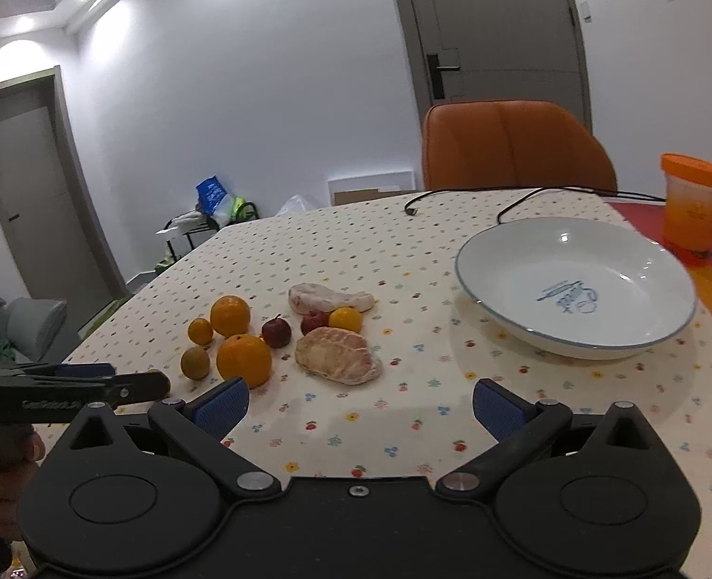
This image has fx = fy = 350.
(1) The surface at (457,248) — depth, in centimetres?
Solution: The camera is 38.5 cm from the surface at (457,248).
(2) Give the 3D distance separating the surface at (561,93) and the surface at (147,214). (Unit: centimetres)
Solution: Close to 272.8 cm.
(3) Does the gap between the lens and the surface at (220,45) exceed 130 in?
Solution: no
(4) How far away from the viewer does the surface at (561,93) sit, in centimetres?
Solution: I'd say 129.4 cm.
